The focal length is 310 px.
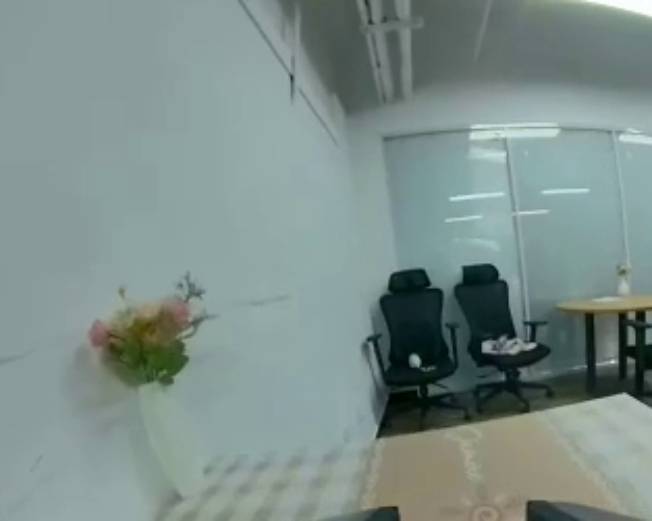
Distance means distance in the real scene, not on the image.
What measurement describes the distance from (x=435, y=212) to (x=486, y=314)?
967 millimetres

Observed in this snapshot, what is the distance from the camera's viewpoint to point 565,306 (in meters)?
1.793

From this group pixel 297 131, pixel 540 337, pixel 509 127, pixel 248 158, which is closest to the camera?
pixel 248 158

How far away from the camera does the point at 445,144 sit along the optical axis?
2.654 m

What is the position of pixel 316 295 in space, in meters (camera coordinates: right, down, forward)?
(-0.048, 0.170, 1.617)

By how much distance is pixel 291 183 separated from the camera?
1.648 metres

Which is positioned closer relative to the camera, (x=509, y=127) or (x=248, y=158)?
(x=248, y=158)

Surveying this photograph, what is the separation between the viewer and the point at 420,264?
8.457ft

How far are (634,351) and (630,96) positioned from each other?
8.920ft

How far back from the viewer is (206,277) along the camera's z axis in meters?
0.870

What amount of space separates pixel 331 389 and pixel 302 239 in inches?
28.68

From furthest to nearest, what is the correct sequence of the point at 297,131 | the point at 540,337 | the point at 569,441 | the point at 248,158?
the point at 540,337, the point at 297,131, the point at 248,158, the point at 569,441

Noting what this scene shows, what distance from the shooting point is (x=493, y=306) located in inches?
86.84

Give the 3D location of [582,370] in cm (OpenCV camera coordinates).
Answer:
(222.1, 87.6, 201.5)

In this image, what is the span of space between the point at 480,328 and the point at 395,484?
81.95 inches

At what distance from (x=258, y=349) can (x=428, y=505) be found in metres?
0.769

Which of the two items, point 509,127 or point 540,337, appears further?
point 509,127

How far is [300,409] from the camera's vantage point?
3.618 ft

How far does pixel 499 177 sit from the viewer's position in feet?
8.167

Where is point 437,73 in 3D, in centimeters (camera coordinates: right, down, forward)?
(84.3, -174.0, 272.3)

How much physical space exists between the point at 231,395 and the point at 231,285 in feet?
1.032

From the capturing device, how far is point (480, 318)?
7.177 ft

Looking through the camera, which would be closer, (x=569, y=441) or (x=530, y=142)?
(x=569, y=441)
